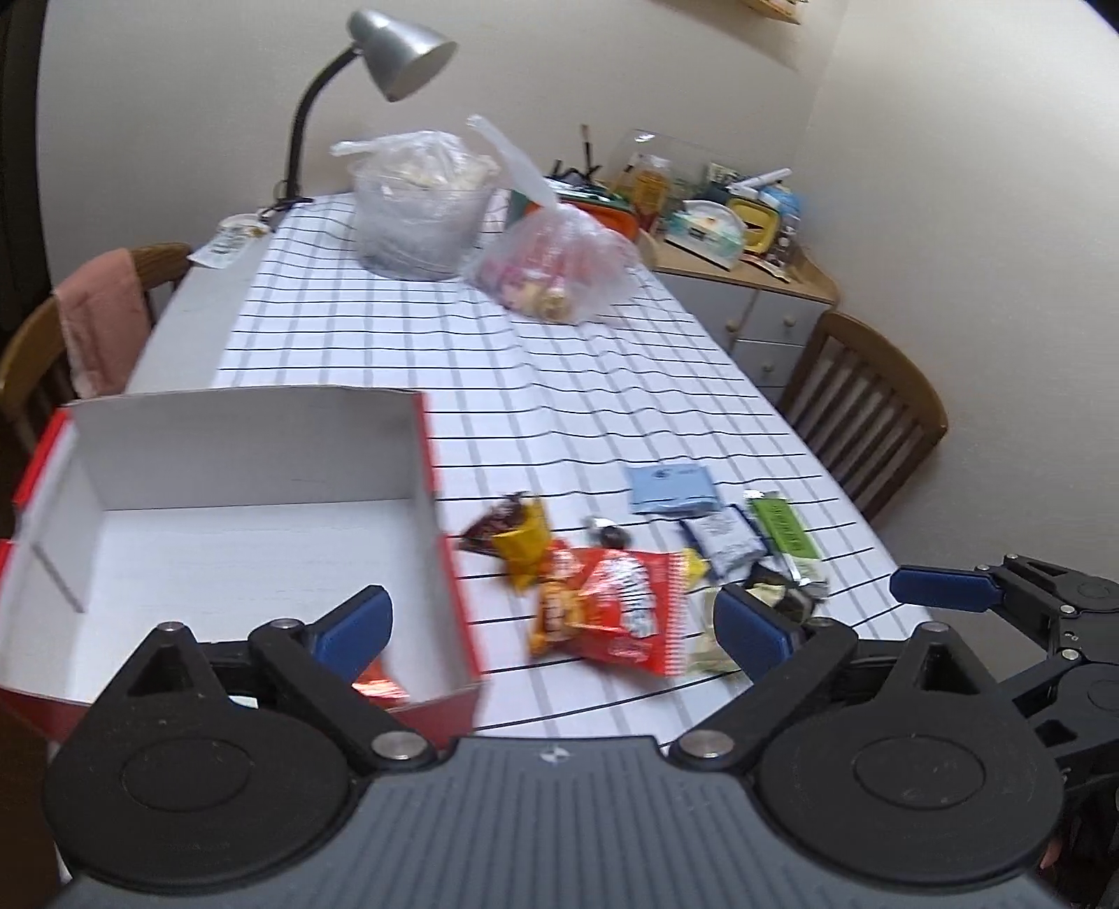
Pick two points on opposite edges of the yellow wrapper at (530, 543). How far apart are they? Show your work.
True span ≈ 3.9 cm
Edges: (501, 557), (550, 534)
Span in pixels = √((550 − 501)² + (557 − 534)²) = 54 px
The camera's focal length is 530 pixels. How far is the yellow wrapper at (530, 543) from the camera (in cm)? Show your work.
Depth = focal length × true span ÷ span in pixels = 530 × 3.9 ÷ 54 = 38.3 cm
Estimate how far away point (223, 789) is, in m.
0.04
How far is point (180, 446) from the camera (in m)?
0.31
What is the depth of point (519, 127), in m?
0.93
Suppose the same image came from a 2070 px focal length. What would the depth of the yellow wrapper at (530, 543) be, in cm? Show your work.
Depth = focal length × true span ÷ span in pixels = 2070 × 3.9 ÷ 54 = 149.5 cm
